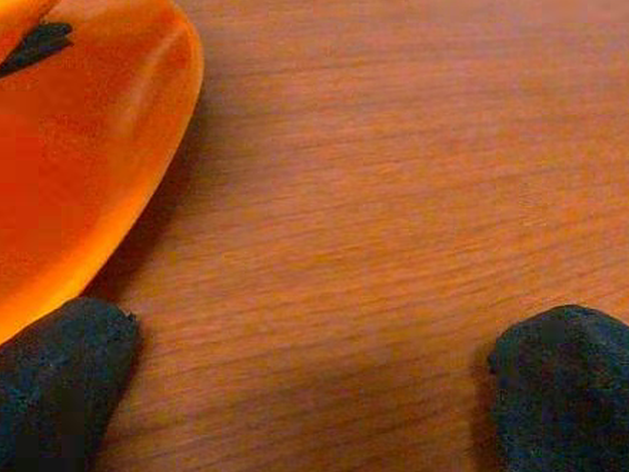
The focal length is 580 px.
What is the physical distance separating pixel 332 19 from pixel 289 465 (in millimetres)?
160

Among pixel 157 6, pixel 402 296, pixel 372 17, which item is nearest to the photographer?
pixel 402 296

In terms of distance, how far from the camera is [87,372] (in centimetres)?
7.7

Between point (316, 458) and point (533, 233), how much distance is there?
78 millimetres

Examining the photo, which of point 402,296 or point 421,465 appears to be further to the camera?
point 402,296

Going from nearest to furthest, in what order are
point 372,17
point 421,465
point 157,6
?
point 421,465, point 157,6, point 372,17

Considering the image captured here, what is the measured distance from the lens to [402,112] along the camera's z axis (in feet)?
0.551

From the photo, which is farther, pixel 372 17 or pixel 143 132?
pixel 372 17

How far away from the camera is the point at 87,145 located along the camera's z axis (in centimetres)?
12.0

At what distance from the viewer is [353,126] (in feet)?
0.523

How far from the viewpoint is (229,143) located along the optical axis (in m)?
0.147

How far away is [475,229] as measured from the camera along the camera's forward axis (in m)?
0.138

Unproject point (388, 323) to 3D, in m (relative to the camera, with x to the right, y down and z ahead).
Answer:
(0.014, 0.018, 0.115)

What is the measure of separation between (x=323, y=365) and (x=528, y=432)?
37 mm

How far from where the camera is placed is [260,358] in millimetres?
106

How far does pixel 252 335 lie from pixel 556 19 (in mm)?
189

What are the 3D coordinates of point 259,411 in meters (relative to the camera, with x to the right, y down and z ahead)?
(-0.010, 0.031, 0.098)

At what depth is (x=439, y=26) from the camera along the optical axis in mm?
213

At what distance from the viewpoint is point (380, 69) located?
184 mm

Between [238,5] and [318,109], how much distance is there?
68mm

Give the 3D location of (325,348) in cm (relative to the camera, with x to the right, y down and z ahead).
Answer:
(0.2, 2.2, 10.9)

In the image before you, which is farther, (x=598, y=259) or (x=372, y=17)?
(x=372, y=17)

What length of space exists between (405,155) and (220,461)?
94 mm
